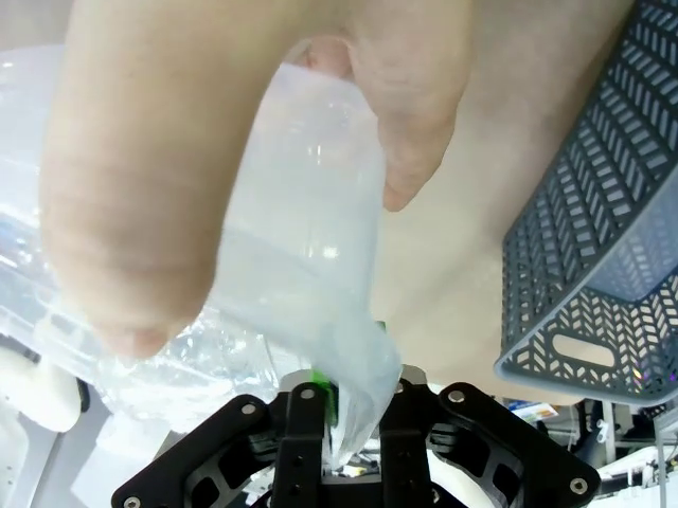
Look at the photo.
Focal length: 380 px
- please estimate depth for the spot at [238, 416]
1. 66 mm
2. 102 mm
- 2. 102 mm
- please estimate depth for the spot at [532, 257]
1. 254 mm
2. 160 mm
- 1. 254 mm
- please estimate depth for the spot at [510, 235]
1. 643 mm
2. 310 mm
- 2. 310 mm
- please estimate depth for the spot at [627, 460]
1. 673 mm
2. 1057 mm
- 2. 1057 mm
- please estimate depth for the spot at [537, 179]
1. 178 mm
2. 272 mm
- 2. 272 mm
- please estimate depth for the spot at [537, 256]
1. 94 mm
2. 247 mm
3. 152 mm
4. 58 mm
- 2. 247 mm
